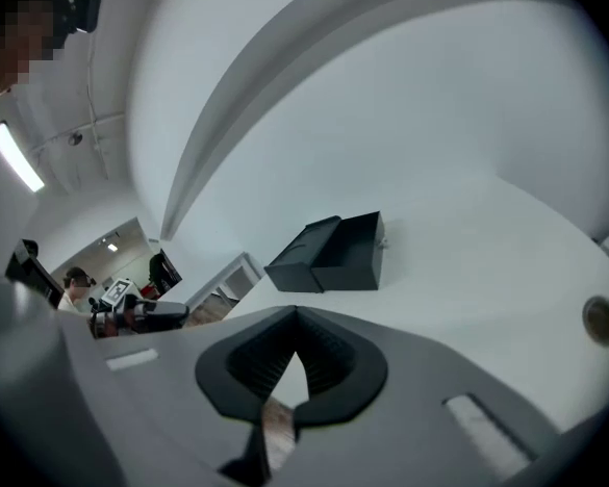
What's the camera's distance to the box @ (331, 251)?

39 centimeters

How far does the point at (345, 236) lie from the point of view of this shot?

46 centimeters

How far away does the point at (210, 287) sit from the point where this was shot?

85 centimeters

